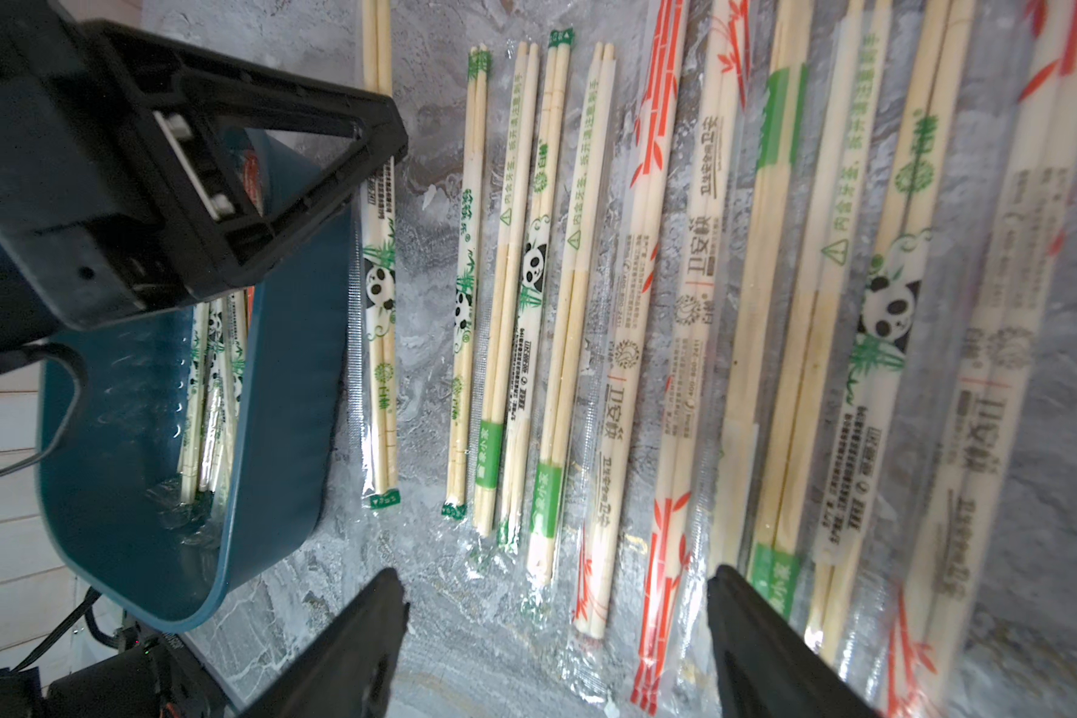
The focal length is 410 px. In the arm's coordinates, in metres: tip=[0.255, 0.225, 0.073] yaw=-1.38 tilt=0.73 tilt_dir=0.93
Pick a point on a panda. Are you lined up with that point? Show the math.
Panda: pixel (888, 305)
Going straight down, the gripper lands at: (647, 521)
Gap right in the image ≈ 0.070 m
Gap up in the image ≈ 0.065 m
Image right, in the arm's axes = (cos(yaw), sin(yaw)) = (cos(-1.38), sin(-1.38)) = (0.190, -0.982)
Image up, in the arm's axes = (-sin(yaw), cos(yaw)) = (0.982, 0.190)
Move = gap right × image right + gap up × image up = 0.070 × (0.190, -0.982) + 0.065 × (0.982, 0.190) = (0.077, -0.056) m
Target = tip + move = (0.255, 0.225) + (0.077, -0.056) = (0.332, 0.169) m
Length of the move = √(0.077² + (-0.056)²) = 0.095 m
Lined up (within 0.02 m)? 0.095 ≥ 0.02, so no
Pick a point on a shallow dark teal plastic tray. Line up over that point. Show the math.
Shallow dark teal plastic tray: pixel (172, 581)
Going straight down, the gripper lands at: (647, 521)
Gap right in the image ≈ -0.261 m
Gap up in the image ≈ -0.062 m
Image right, in the arm's axes = (cos(yaw), sin(yaw)) = (cos(-1.38), sin(-1.38)) = (0.190, -0.982)
Image up, in the arm's axes = (-sin(yaw), cos(yaw)) = (0.982, 0.190)
Move = gap right × image right + gap up × image up = -0.261 × (0.190, -0.982) + (-0.062) × (0.982, 0.190) = (-0.110, 0.245) m
Target = tip + move = (0.255, 0.225) + (-0.110, 0.245) = (0.145, 0.470) m
Length of the move = √((-0.110)² + 0.245²) = 0.269 m
Lined up before moving (within 0.02 m)? 0.269 ≥ 0.02, so no
